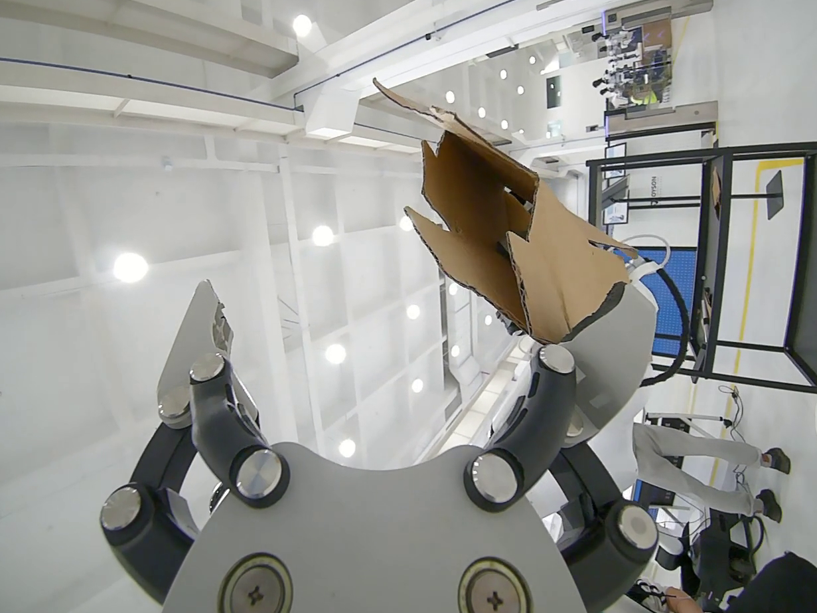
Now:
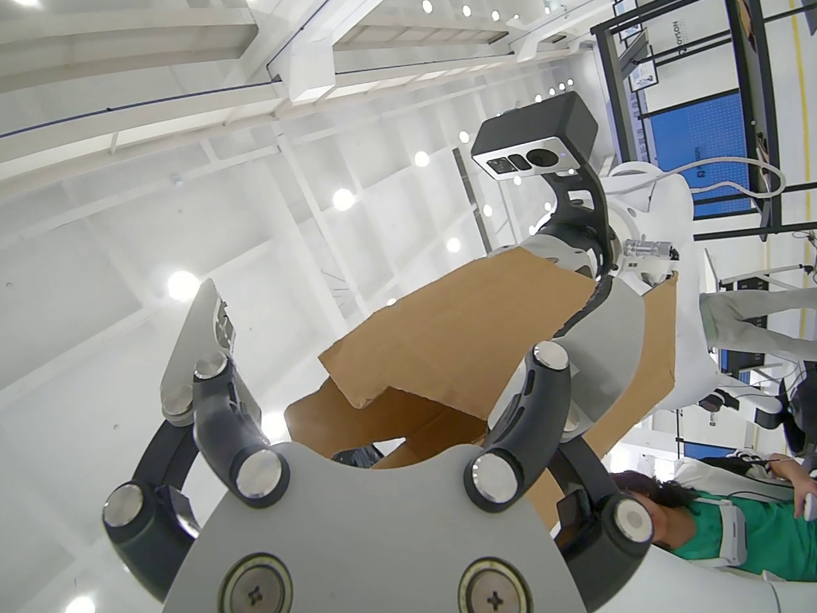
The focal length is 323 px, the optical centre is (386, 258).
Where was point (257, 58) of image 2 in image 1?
[288, 85]
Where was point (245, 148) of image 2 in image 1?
[246, 157]
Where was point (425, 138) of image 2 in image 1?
[414, 206]
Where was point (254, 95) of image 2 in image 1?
[273, 115]
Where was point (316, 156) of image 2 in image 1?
[311, 187]
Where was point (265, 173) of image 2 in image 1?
[256, 186]
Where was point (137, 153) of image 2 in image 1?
[137, 126]
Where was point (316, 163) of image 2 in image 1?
[308, 192]
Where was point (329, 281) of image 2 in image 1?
[280, 309]
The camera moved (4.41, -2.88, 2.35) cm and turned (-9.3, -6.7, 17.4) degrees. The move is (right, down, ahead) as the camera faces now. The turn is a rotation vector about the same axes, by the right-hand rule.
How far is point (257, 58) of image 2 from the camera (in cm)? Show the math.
Match in image 1: (288, 85)
Lens distortion: small
With the camera's turn undone = (288, 85) rotated by (9.3, 6.7, -17.4) degrees = (263, 56)
Shift in x = 263 − 257 = 6 px, too small to triangulate
Estimated depth ≈ 343.5 cm
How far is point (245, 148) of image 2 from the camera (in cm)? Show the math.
Match in image 1: (246, 157)
Lens distortion: small
With the camera's turn undone = (246, 157) rotated by (9.3, 6.7, -17.4) degrees = (251, 146)
Shift in x = 251 − 245 = 6 px, too small to triangulate
Estimated depth ≈ 354.5 cm
